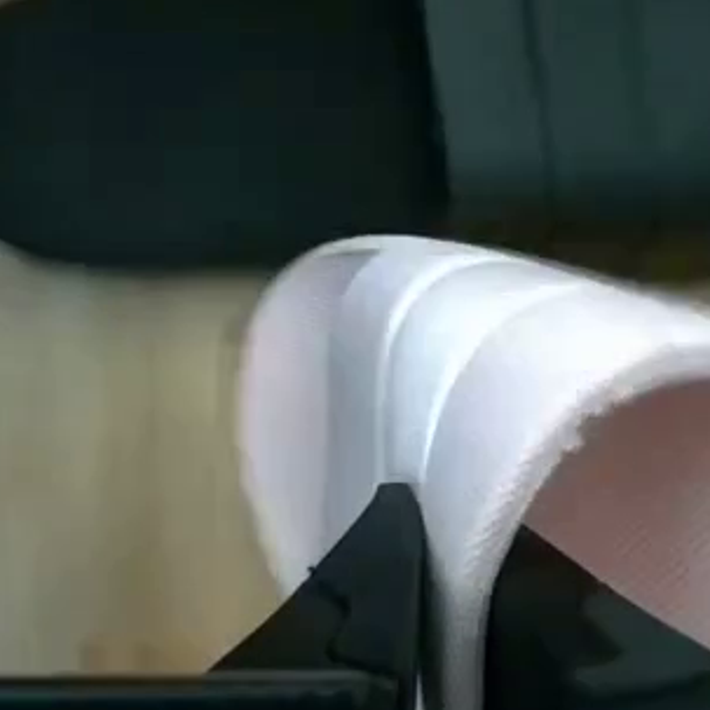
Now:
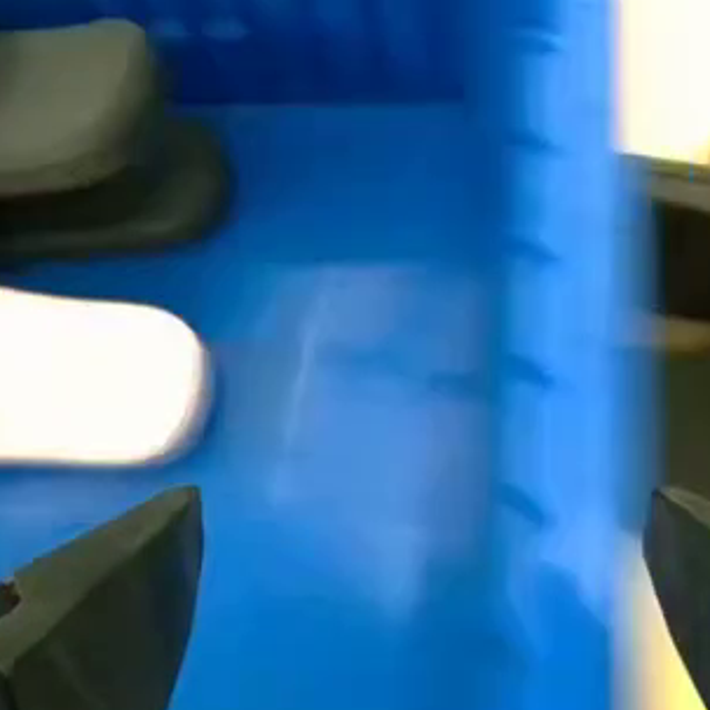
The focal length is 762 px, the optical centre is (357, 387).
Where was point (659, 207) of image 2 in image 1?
out of view
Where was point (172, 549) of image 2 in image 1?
on the gripper
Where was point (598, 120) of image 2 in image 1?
out of view
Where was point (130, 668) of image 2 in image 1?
on the gripper
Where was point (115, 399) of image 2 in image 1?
out of view
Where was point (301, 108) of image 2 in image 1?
out of view
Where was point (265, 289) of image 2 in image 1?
out of view
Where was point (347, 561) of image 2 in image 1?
out of view
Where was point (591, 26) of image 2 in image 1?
out of view
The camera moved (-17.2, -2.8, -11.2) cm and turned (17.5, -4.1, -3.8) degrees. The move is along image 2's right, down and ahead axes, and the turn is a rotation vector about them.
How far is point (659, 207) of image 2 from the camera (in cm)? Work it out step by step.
Match in image 1: out of view, so can't triangulate
Depth ≈ 28.8 cm
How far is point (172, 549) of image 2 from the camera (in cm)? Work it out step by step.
Match in image 1: it moves with the camera, so can't triangulate
Depth ≈ 9.1 cm
